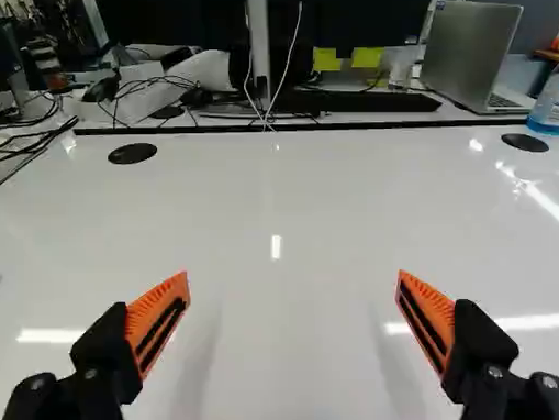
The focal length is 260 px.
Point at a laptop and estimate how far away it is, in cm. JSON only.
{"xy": [484, 54], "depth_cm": 61.2}
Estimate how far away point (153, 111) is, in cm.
66.2
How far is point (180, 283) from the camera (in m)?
0.173
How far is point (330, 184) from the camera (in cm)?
43.5
